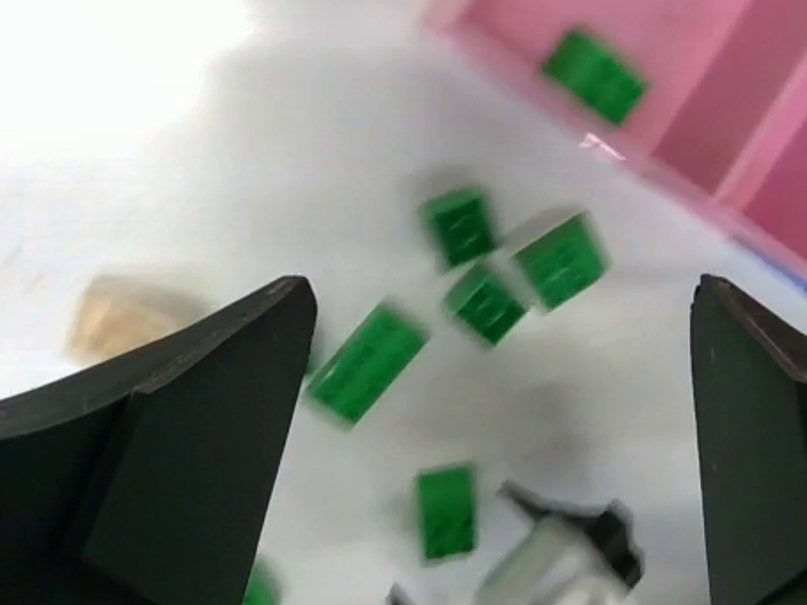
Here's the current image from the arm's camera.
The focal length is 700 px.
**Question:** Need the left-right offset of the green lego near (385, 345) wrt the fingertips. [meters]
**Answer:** 0.056 to the left

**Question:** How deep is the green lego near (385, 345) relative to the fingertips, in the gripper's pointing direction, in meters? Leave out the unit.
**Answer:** 0.095

